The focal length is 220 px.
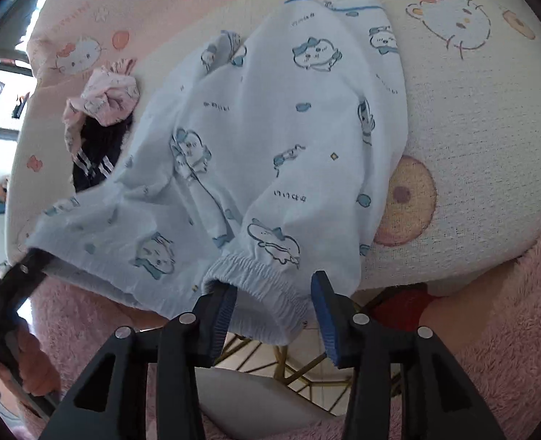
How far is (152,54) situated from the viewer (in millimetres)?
288

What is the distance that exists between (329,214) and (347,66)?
11.3 cm

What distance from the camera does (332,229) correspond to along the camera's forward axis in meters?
0.127

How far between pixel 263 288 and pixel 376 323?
53 mm

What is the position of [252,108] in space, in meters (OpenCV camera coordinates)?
(-0.014, -0.086, 0.157)

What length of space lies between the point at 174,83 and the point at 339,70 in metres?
0.157

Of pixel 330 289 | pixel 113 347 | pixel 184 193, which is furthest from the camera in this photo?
pixel 184 193

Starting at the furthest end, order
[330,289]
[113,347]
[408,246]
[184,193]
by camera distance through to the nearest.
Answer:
[184,193] > [408,246] > [330,289] > [113,347]

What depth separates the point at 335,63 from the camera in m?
0.133

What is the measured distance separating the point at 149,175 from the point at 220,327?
0.160 metres

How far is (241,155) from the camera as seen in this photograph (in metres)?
0.164

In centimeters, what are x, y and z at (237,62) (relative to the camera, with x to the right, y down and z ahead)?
(-2.9, -13.6, 15.5)

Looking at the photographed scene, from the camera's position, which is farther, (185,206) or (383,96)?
(185,206)

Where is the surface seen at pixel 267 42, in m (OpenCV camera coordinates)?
(-0.003, -0.150, 0.143)

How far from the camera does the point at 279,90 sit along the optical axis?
0.503ft

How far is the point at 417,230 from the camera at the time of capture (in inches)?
4.99

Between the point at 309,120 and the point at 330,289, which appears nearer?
the point at 330,289

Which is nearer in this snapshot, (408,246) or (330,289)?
(330,289)

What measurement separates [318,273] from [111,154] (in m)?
0.364

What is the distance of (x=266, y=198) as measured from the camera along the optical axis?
138mm

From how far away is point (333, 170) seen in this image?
130mm

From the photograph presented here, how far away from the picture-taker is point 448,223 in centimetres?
11.6

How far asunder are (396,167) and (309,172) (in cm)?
6.5
